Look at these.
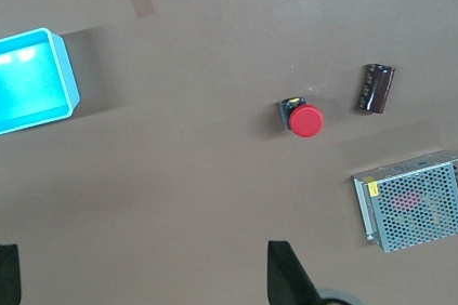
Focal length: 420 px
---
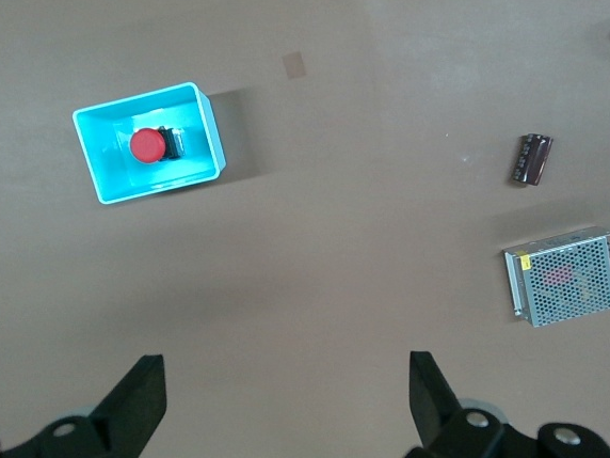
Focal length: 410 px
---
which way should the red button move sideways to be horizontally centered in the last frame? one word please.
Right.

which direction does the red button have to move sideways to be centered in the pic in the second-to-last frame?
Left.

